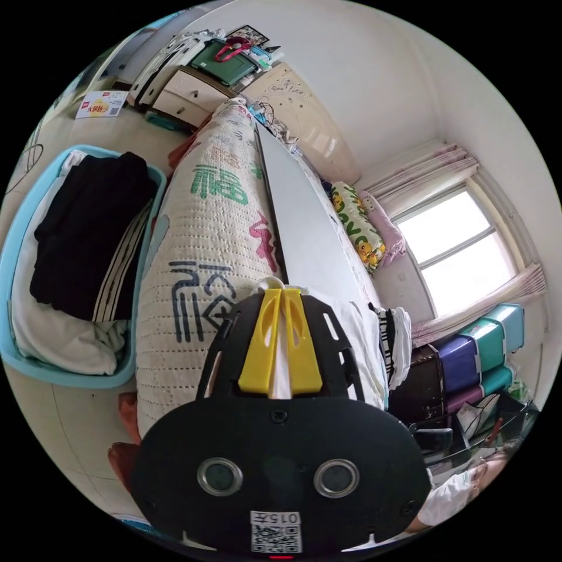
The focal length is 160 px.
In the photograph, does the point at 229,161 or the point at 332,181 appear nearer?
the point at 229,161

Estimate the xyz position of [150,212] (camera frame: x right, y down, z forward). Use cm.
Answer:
(-39.5, -21.8, 36.7)

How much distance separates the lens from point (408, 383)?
110.7 centimetres

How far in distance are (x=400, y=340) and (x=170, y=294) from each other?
104.4cm

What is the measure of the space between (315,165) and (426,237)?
218.7cm

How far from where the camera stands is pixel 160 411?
101 millimetres

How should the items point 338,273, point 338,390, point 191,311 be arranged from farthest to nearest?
point 338,273 > point 191,311 > point 338,390

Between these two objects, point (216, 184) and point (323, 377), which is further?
point (216, 184)

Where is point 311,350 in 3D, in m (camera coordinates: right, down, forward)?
(0.014, 0.032, 0.076)

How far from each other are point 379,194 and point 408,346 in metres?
2.584

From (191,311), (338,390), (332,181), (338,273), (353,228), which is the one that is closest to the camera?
(338,390)

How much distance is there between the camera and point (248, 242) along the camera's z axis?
24.8 cm

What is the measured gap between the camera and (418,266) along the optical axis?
6.443 ft

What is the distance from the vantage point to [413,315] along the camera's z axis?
6.041ft

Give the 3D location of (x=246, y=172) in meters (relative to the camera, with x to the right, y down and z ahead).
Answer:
(-0.098, -0.308, 0.378)

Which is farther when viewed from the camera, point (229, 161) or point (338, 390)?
point (229, 161)

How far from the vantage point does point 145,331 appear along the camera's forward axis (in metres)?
0.133

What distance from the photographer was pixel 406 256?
79.22 inches

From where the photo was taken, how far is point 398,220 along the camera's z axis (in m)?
2.315

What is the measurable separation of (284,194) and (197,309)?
0.444m

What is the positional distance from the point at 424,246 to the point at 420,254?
0.555ft

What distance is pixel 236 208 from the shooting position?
0.263 metres

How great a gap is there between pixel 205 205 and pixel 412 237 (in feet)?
10.201
